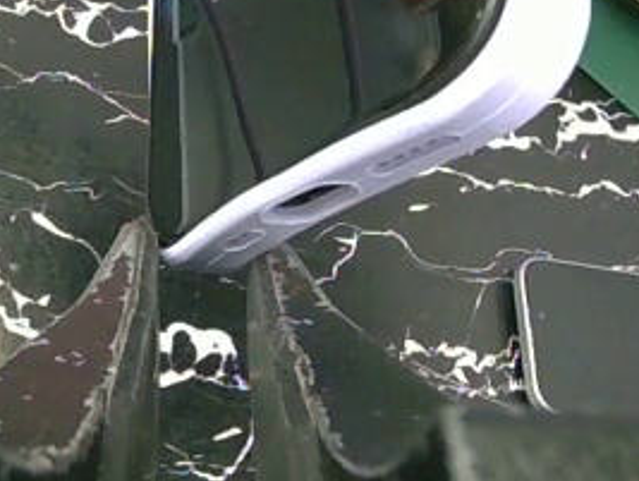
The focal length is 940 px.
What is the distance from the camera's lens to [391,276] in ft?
1.375

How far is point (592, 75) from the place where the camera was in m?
0.511

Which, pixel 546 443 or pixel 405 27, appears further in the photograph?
pixel 405 27

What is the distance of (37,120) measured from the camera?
1.279 feet

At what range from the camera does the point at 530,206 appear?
0.462m

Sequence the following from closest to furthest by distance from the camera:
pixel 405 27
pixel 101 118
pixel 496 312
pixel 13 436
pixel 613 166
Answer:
pixel 13 436 < pixel 405 27 < pixel 101 118 < pixel 496 312 < pixel 613 166

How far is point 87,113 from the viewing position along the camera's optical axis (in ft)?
1.310

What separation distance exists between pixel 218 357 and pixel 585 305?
0.171 meters

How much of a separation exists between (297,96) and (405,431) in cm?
5.1

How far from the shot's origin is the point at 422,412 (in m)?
0.081

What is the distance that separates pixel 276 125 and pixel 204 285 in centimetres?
27.6

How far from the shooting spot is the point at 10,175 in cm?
37.6

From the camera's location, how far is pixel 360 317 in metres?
0.406

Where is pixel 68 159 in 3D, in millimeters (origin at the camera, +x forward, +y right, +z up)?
(388, -106, 34)

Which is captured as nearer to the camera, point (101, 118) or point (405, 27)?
point (405, 27)

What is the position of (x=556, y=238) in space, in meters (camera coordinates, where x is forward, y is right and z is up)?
(0.460, 0.110, 0.003)

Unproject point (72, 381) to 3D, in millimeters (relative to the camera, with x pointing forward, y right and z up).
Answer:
(88, -23, -13)

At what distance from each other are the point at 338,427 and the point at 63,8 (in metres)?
0.381

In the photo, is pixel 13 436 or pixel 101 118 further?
pixel 101 118

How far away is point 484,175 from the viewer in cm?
46.0

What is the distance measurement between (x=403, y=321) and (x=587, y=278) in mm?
94

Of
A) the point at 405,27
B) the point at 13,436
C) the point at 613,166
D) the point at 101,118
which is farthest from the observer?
the point at 613,166

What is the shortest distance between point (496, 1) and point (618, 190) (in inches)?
16.42
